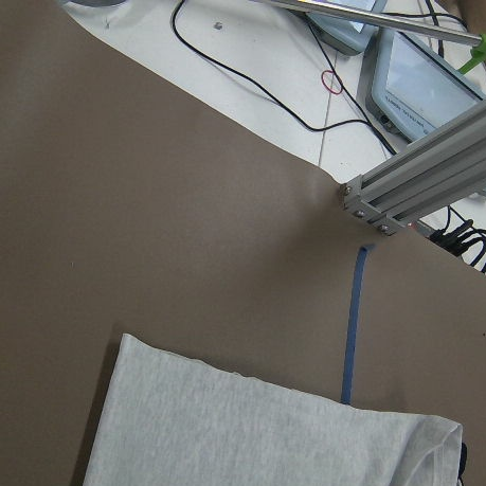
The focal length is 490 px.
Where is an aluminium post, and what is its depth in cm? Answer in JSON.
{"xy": [453, 159], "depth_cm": 40.3}
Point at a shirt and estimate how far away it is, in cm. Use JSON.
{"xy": [252, 445], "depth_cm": 35.4}
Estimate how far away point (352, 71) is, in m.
0.768
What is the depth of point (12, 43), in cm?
36.6
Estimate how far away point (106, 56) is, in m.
0.406
